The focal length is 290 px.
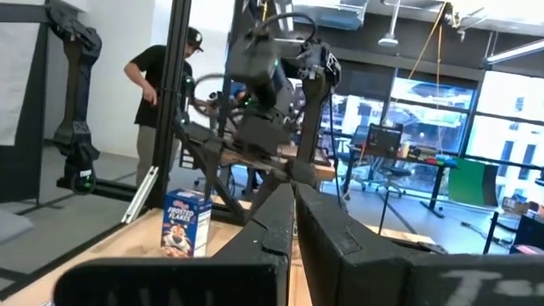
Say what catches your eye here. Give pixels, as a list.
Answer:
- person [149, 71]

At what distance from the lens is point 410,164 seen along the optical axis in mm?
4078

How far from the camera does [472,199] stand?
3.786 metres

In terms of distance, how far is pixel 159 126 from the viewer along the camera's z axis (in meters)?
0.703

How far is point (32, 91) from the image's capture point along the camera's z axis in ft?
7.652

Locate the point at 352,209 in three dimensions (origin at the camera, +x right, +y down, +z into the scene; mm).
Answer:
(1004, 702, 3549)

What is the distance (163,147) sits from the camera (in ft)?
2.334

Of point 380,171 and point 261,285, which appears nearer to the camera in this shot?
point 261,285

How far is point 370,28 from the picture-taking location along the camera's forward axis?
157.18 inches

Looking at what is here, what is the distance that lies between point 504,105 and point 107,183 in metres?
5.059

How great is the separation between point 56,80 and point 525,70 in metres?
5.934

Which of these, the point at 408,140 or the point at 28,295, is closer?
the point at 28,295

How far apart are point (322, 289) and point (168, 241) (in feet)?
1.641

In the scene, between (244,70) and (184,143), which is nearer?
(244,70)

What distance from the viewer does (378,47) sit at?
402.0 cm

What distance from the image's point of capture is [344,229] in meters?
0.070

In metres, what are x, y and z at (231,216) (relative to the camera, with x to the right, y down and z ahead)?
(-0.101, 0.159, 0.718)

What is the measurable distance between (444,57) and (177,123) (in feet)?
14.573
